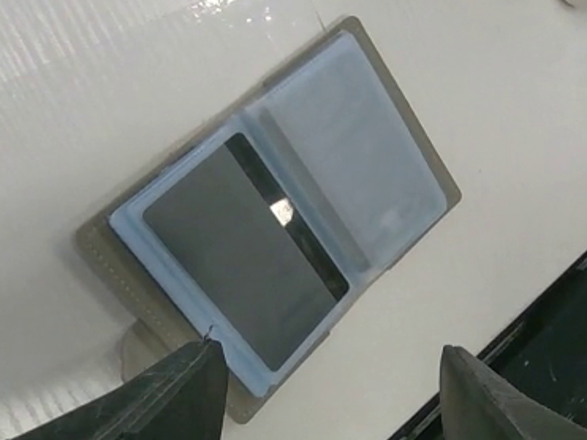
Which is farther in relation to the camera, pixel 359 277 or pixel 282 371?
pixel 359 277

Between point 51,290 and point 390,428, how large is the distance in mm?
172

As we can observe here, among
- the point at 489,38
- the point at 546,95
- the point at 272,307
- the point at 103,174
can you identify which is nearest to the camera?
the point at 103,174

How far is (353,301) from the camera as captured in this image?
0.28 meters

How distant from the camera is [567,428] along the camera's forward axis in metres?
0.09

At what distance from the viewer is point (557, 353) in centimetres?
36.4

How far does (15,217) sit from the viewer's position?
220mm

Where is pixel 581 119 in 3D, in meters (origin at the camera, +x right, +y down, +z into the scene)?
(0.179, -0.063, 0.378)

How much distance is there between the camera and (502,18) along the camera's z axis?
13.44 inches

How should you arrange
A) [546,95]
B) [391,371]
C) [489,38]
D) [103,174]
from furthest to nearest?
[546,95] > [489,38] > [391,371] > [103,174]

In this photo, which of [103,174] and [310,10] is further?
[310,10]

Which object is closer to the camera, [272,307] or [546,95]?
[272,307]

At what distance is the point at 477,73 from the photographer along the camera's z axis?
0.33 meters

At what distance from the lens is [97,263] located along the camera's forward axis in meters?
0.23

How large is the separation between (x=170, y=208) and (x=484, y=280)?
184mm

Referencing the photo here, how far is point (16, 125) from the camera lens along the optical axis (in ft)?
0.73

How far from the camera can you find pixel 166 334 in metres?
0.24

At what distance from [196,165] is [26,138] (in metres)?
0.06

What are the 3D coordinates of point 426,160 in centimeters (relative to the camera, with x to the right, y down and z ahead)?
(6.4, -2.8, 29.9)

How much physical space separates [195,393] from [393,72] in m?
0.22

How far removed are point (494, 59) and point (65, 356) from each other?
26.1 centimetres

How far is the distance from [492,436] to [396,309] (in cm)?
21.7

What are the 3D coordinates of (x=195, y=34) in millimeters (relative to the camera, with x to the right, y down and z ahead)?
(-38, -72, 254)
